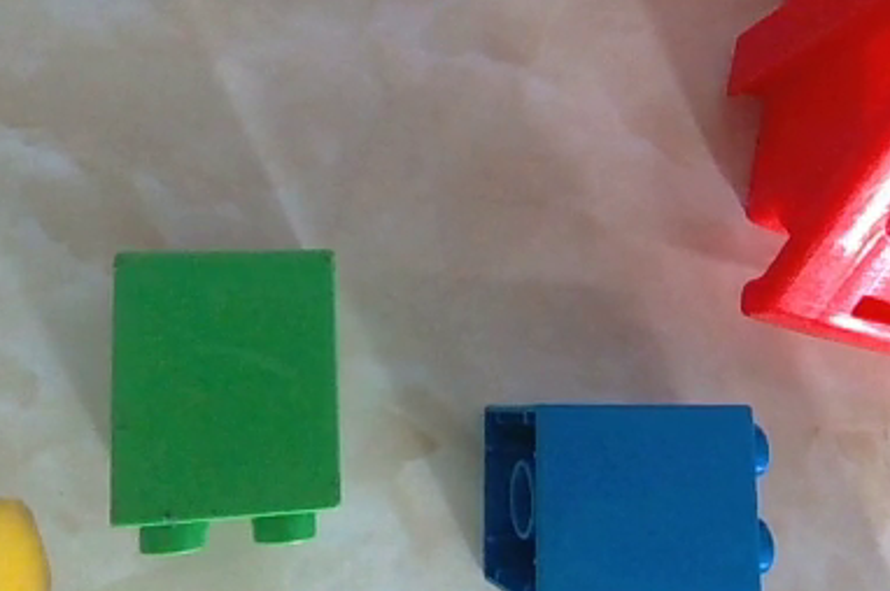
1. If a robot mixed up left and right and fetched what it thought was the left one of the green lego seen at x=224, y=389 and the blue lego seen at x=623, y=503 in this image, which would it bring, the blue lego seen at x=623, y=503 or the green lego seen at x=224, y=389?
the blue lego
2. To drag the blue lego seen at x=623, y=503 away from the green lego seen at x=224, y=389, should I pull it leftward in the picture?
no
